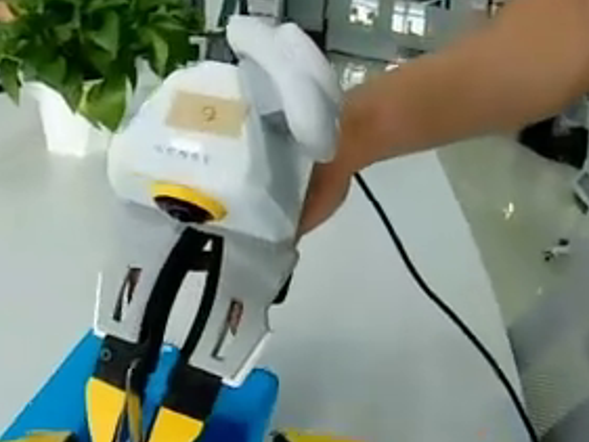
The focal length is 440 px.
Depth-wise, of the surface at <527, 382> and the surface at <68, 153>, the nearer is the surface at <527, 382>.
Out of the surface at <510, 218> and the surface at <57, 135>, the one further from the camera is the surface at <510, 218>.
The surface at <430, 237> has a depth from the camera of 56.5 cm.
